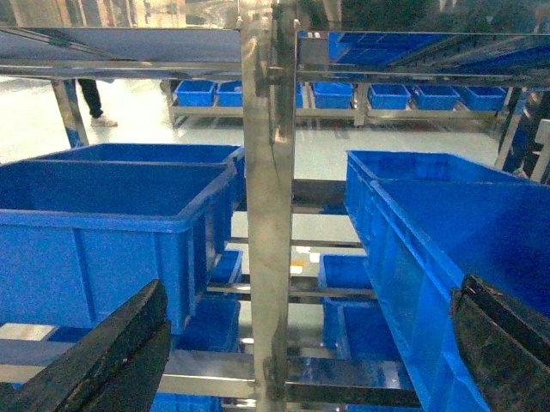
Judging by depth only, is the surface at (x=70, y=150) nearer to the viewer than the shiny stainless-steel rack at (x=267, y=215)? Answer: Nope.
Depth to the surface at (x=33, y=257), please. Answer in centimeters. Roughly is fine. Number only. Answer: 44
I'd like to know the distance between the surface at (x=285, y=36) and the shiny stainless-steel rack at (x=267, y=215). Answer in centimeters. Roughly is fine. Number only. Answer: 14
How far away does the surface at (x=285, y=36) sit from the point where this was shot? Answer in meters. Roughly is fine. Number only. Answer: 0.24
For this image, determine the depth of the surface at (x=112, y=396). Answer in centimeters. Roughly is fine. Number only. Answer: 8
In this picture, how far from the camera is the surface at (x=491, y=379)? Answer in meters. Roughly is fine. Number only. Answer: 0.08
